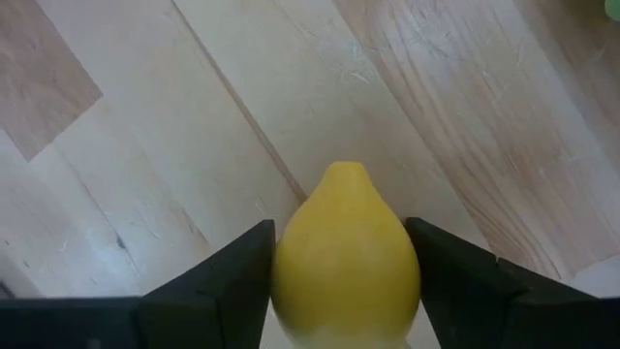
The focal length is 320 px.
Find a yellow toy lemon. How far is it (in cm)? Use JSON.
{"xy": [345, 287], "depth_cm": 7.6}
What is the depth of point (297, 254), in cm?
8.2
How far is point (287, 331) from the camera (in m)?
0.084
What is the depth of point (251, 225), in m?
0.118
